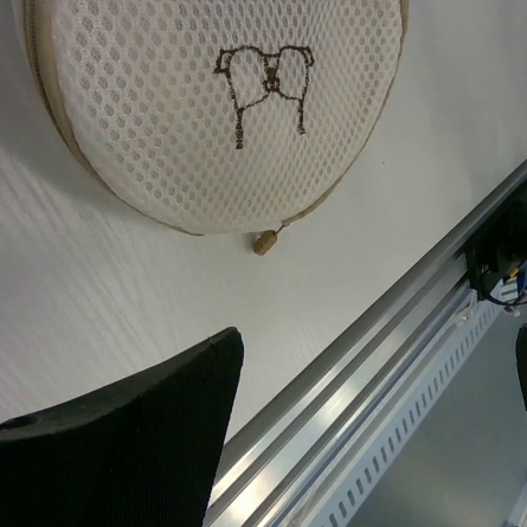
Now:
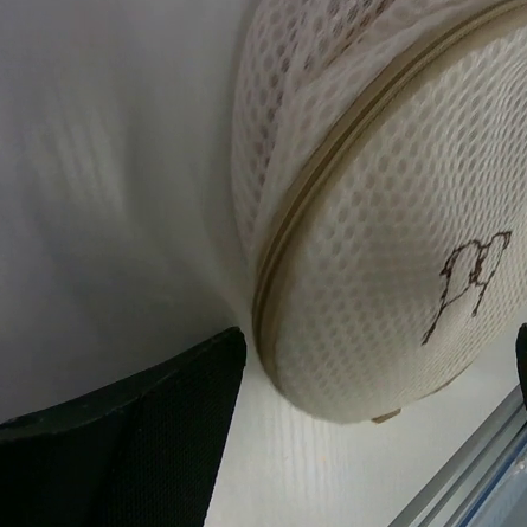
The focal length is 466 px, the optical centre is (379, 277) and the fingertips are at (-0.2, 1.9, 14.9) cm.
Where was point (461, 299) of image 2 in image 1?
[263, 105]
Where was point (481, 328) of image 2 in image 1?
[321, 149]
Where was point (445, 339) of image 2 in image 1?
[271, 150]
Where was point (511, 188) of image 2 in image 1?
[280, 0]
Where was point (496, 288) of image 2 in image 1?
[321, 107]
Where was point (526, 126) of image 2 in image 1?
out of view
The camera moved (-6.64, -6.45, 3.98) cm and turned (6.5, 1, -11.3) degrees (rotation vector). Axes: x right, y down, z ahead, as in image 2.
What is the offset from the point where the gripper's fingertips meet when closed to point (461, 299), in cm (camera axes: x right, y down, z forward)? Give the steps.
In image 1: (263, 105)
Lens distortion: small
With the camera's turn undone = (263, 105) rotated by (-6.5, -1, 11.3) degrees = (289, 143)
Parallax in x = 289 - 461 = -172 px
Pixels from centre = 289 - 379 = -90 px
Depth = (focal length · move right - pixels from centre · move ahead) / parallax = (466 · (-6.64) - (-90) · 3.98) / (-172) = (-3094.24 - (-358.2)) / (-172) = -2736.04 / (-172) = 15.9 cm
Right of the camera = (x - centre x) · depth / focal length = (461 - 379) · 15.9 / 466 = 2.8 cm
Down from the camera = (y - centre y) · depth / focal length = (299 - 277) · 15.9 / 466 = 0.8 cm
Offset = (right, down, depth) - fingertips = (2.8, 0.8, 15.9) - (-0.2, 1.9, 14.9) = (3.0, -1.1, 1.0) cm
Between the fingers? maybe
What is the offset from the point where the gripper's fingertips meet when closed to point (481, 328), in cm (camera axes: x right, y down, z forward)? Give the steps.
In image 1: (321, 149)
Lens distortion: small
With the camera's turn undone = (321, 149) rotated by (-6.5, -1, 11.3) degrees = (335, 194)
Parallax in x = 335 - 481 = -146 px
Pixels from centre = 335 - 379 = -44 px
Depth = (focal length · move right - pixels from centre · move ahead) / parallax = (466 · (-6.64) - (-44) · 3.98) / (-146) = (-3094.24 - (-175.12)) / (-146) = -2919.12 / (-146) = 20.0 cm
Right of the camera = (x - centre x) · depth / focal length = (481 - 379) · 20.0 / 466 = 4.4 cm
Down from the camera = (y - centre y) · depth / focal length = (328 - 277) · 20.0 / 466 = 2.2 cm
Offset = (right, down, depth) - fingertips = (4.4, 2.2, 20.0) - (-0.2, 1.9, 14.9) = (4.6, 0.3, 5.1) cm
Between the fingers? no
